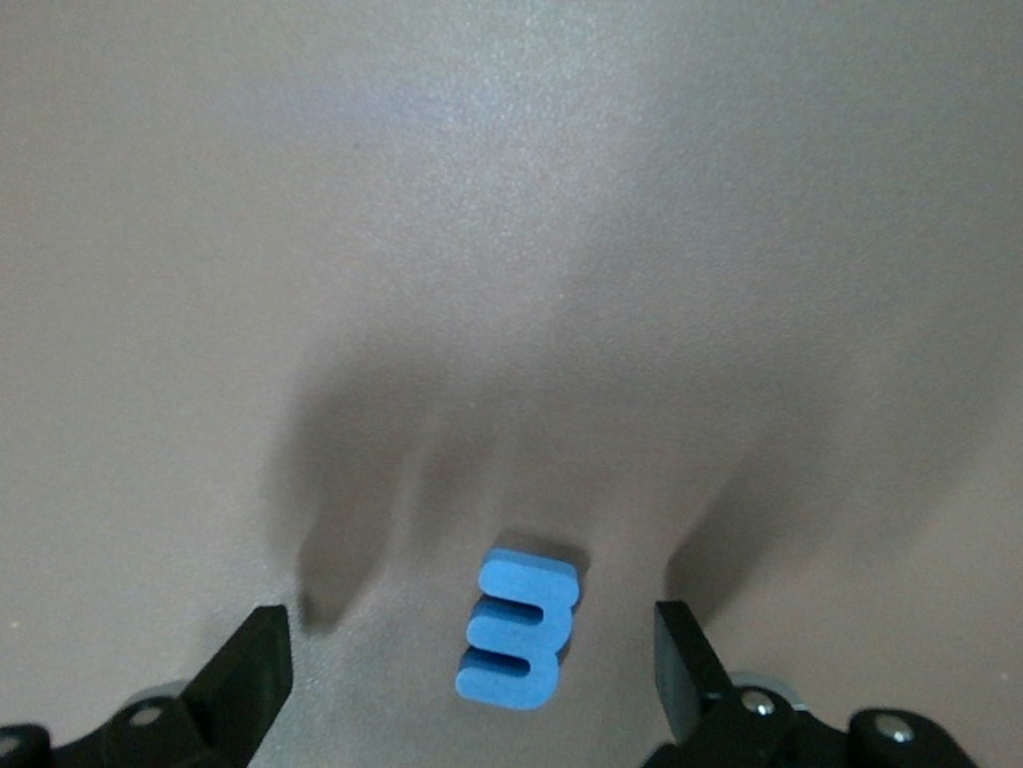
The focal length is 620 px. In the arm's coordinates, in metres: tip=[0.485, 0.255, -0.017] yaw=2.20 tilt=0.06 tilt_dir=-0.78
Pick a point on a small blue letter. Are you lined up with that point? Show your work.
Small blue letter: at (517, 632)
Going straight down, the gripper lands at: (474, 611)
Offset right in the image ~ 0.012 m
Offset up in the image ~ 0.005 m, after correcting for the viewing angle (in raw pixels, the point is below the landing spot)
Image right, in the arm's axes = (cos(yaw), sin(yaw)) = (cos(2.20), sin(2.20)) = (-0.589, 0.808)
Image up, in the arm's axes = (-sin(yaw), cos(yaw)) = (-0.808, -0.589)
Move = offset right * image right + offset up * image up = 0.012 * (-0.589, 0.808) + 0.005 * (-0.808, -0.589) = (-0.011, 0.007) m
Goal = tip + move = (0.485, 0.255) + (-0.011, 0.007) = (0.474, 0.262) m
Length of the move = sqrt((-0.011)**2 + 0.007**2) = 0.013 m
Lined up (within 0.02 m)? 0.013 < 0.02, so yes
